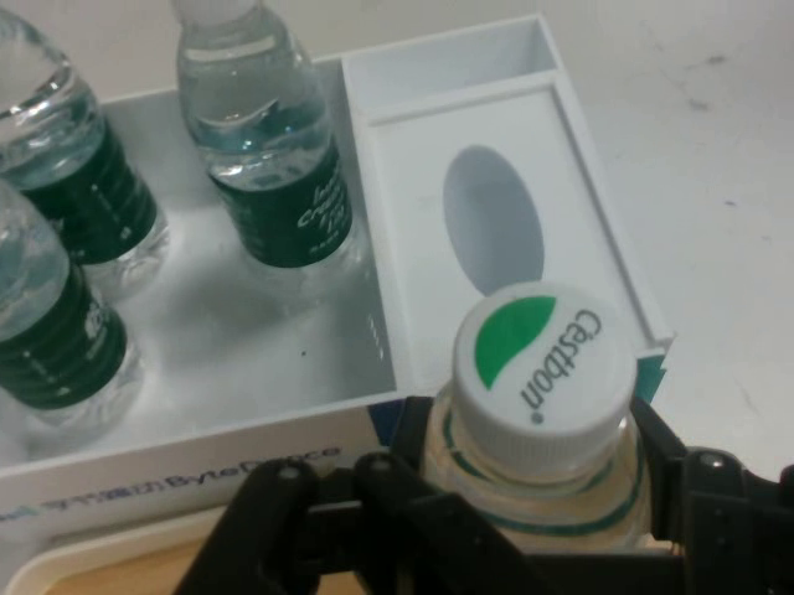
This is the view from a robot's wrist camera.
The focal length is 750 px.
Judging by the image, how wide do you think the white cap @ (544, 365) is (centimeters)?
To fit around the white cap @ (544, 365), the fingers should spread 3.3 centimetres.
